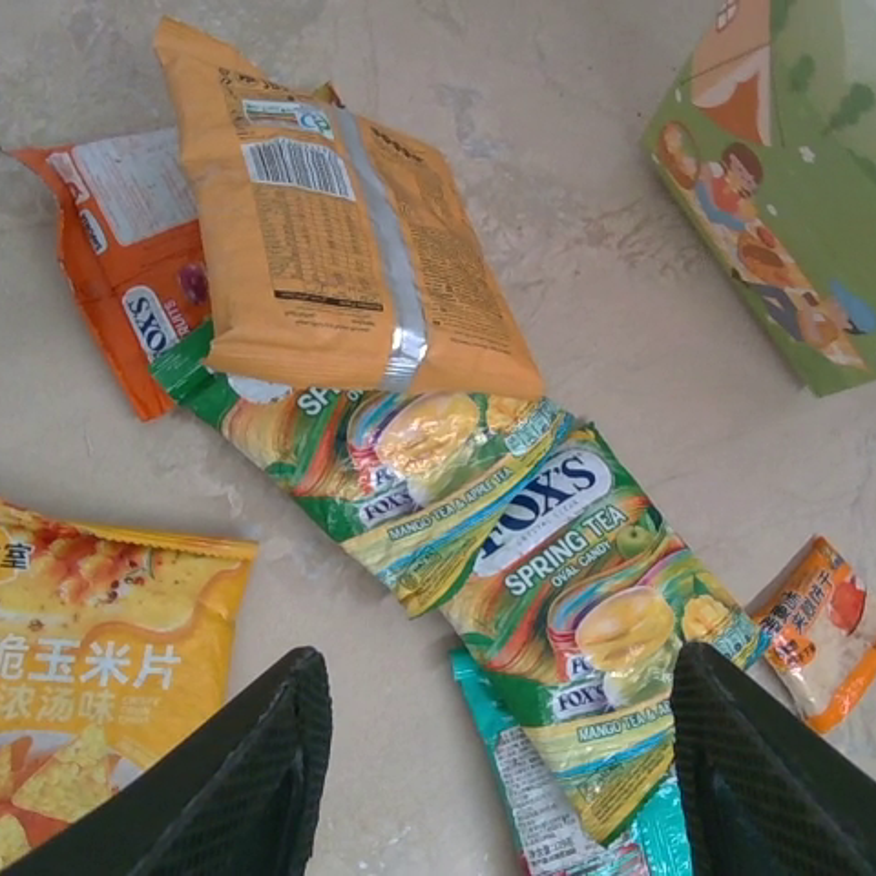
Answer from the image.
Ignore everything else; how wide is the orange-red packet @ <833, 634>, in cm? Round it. 8
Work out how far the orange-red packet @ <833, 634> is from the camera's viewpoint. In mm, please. 408
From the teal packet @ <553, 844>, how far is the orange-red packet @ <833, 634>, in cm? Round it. 21
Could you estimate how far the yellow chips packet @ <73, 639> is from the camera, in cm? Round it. 27
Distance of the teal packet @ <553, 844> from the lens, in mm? 301
